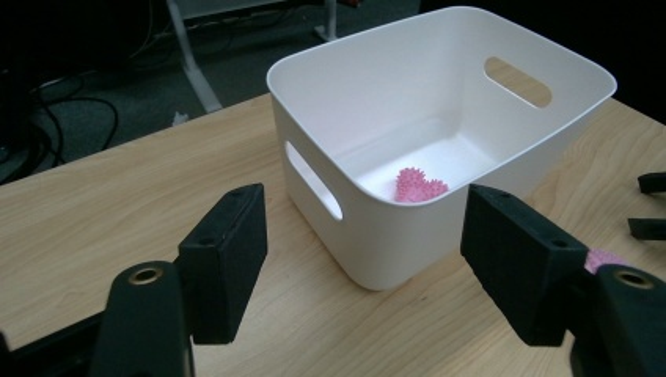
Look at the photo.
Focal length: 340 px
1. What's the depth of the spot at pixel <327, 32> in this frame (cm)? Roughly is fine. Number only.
185
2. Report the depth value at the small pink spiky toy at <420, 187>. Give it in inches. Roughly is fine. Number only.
14
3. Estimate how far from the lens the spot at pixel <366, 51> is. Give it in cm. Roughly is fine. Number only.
33
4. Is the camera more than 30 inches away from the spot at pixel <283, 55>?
Yes
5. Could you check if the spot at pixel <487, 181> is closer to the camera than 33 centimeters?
Yes
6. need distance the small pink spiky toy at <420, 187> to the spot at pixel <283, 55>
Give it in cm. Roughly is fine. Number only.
167
